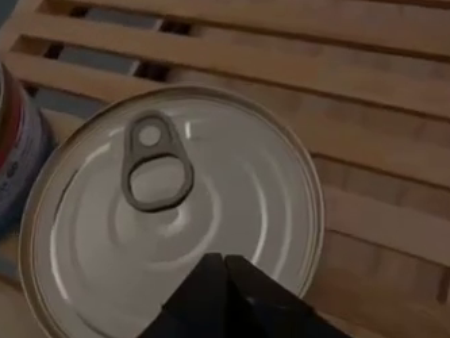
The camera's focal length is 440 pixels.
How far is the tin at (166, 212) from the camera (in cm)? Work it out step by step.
Actual size ≈ 10.9 cm
Opposite edges: (19, 262), (313, 164)
Size in the image = √((313 − 19)² + (262 − 164)²) = 310 px
Depth = focal length × actual size ÷ size in the image = 440 × 10.9 ÷ 310 = 15.5 cm
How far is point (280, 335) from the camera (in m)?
0.066
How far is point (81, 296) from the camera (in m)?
0.150
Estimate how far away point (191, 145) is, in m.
0.160
